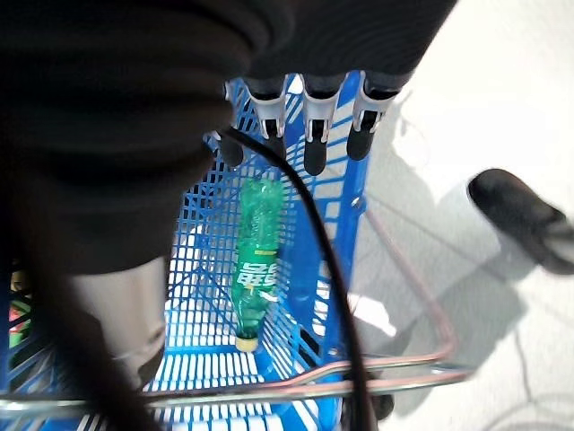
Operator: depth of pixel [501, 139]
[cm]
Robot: 50 cm
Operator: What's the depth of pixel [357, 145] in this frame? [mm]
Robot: 179 mm
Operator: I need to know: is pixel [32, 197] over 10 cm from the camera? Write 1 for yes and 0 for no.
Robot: 0
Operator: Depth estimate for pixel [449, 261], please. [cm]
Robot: 51 cm
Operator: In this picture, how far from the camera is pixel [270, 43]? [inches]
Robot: 3 in
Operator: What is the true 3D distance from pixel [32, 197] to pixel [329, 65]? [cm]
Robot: 9 cm
